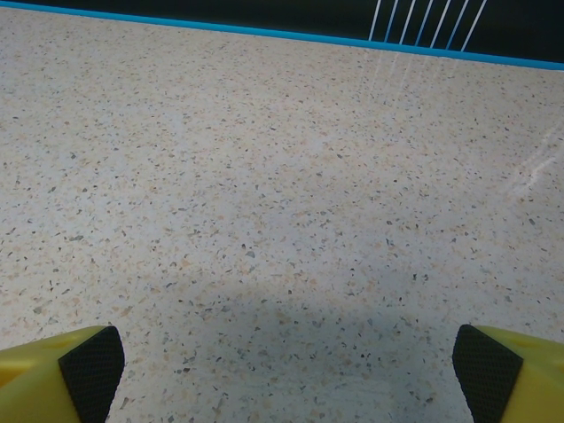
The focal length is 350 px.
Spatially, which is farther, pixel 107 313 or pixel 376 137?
pixel 376 137

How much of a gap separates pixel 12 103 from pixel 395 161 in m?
0.306

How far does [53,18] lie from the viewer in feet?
1.234

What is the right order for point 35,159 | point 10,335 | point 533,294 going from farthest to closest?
point 35,159 > point 533,294 > point 10,335

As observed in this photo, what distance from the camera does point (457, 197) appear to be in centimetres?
24.1

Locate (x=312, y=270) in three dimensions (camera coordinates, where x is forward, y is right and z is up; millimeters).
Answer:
(197, 17, -33)

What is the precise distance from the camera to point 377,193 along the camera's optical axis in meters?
0.239

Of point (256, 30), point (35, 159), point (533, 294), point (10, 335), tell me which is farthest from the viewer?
point (256, 30)

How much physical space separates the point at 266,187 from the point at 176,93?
13.4 cm

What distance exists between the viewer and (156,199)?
0.223m

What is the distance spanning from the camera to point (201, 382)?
15.6 centimetres

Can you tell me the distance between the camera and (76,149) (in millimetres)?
248

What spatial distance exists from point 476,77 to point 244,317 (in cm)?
33.7

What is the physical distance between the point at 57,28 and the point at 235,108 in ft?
0.764

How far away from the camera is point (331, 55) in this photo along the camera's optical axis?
0.361m

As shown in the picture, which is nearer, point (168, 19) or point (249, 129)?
point (249, 129)

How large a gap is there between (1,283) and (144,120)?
0.149 metres

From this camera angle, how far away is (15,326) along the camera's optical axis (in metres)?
0.166

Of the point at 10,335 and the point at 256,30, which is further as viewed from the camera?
the point at 256,30

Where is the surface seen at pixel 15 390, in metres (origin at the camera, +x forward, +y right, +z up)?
(0.060, -0.047, -0.031)

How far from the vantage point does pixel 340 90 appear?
1.048ft

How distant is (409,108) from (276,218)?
17.5 centimetres

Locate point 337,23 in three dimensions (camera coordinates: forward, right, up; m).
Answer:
(0.385, 0.062, 0.209)
